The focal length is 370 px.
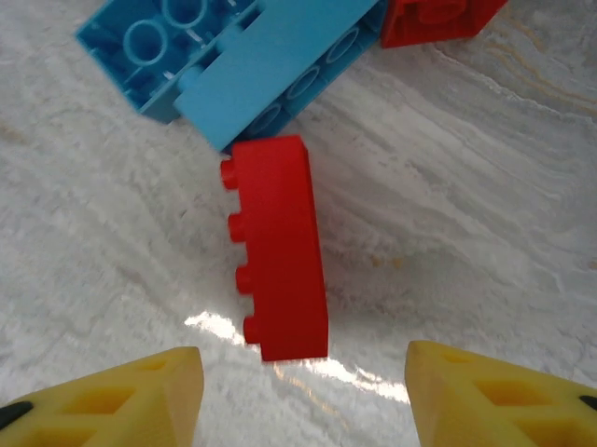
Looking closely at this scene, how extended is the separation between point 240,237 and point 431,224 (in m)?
0.07

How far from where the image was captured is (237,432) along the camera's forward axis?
5.53 inches

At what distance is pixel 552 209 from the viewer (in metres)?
0.12

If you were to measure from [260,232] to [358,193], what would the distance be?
4.4cm

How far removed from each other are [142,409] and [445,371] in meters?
0.06

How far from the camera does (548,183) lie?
123 millimetres

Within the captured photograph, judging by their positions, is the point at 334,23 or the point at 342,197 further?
the point at 342,197

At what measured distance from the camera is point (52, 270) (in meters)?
0.14

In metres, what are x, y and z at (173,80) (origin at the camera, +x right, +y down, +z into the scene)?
(-0.036, -0.042, 0.105)

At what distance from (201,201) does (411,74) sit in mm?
86

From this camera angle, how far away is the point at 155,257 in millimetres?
137

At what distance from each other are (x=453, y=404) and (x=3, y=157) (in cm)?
17.0

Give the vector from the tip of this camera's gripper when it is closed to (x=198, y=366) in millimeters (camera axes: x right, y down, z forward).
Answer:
(-26, 0, -3)

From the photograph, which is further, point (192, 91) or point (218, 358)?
point (218, 358)

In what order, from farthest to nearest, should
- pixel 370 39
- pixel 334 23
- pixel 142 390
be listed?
1. pixel 370 39
2. pixel 334 23
3. pixel 142 390

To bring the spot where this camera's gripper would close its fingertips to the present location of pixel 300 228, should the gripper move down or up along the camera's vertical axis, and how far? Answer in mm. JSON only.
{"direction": "up", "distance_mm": 34}

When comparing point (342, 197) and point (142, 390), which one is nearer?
point (142, 390)

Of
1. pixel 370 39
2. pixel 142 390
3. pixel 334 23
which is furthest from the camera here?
pixel 370 39

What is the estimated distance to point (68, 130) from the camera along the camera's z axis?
13.5 cm

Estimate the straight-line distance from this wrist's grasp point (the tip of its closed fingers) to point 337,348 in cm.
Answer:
4.4

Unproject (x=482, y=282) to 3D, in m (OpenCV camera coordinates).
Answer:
(0.064, 0.021, 0.127)

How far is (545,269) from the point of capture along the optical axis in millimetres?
125

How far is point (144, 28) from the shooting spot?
0.11m

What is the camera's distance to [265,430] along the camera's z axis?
13.9cm

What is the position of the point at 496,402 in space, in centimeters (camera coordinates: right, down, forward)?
(3.9, 3.6, 7.2)

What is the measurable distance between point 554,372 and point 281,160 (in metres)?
0.12

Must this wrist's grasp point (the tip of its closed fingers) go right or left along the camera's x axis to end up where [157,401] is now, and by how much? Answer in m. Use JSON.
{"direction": "left", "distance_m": 0.027}
